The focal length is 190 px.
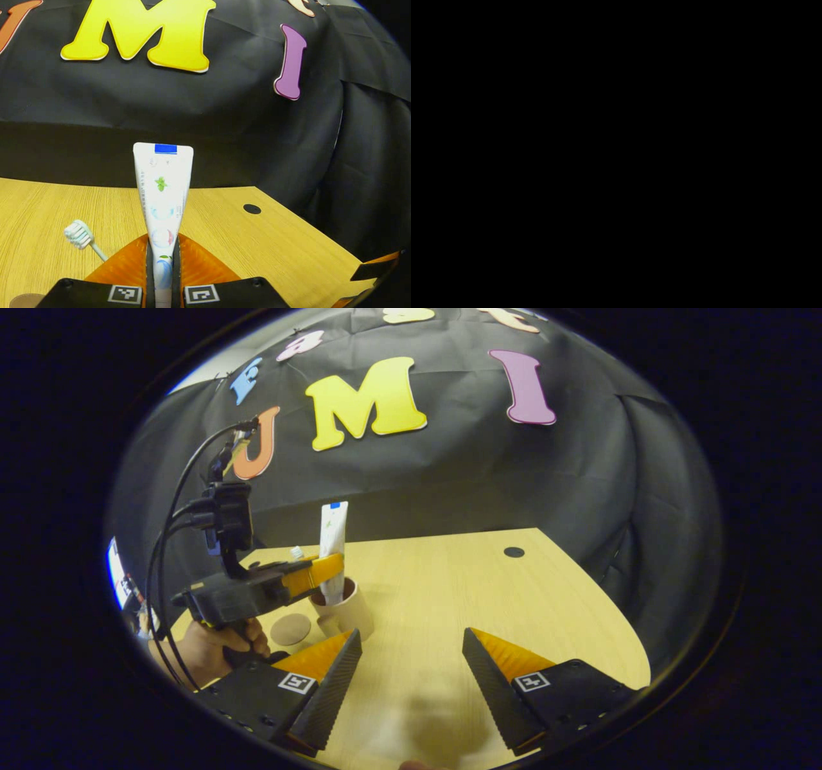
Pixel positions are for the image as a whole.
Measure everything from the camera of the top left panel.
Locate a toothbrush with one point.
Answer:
(82,236)

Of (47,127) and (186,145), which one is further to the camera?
(186,145)

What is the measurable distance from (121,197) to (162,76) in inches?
13.94

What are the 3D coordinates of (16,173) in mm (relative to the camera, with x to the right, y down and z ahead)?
(-479, 53, 294)

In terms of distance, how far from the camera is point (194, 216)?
408 mm

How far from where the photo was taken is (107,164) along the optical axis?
0.422 m

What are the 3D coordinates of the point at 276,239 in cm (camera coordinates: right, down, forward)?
(18.1, 22.5, 38.3)

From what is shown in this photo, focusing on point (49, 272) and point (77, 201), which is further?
point (77, 201)

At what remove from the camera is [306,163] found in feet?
2.482

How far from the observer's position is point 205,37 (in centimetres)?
40.3

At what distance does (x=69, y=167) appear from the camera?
37.3cm

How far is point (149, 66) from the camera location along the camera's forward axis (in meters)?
0.375

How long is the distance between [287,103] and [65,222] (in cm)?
72.3

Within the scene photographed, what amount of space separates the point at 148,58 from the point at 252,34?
13.39 inches

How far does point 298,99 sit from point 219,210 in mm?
511

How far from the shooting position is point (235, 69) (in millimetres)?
467

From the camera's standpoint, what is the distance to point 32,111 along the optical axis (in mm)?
273

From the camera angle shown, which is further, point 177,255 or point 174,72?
point 174,72
